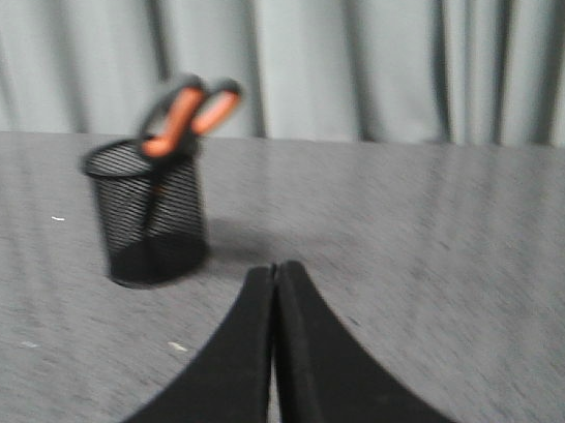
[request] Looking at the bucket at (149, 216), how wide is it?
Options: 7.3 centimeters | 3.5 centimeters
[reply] 7.3 centimeters
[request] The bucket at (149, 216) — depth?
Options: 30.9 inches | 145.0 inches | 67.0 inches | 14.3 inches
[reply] 14.3 inches
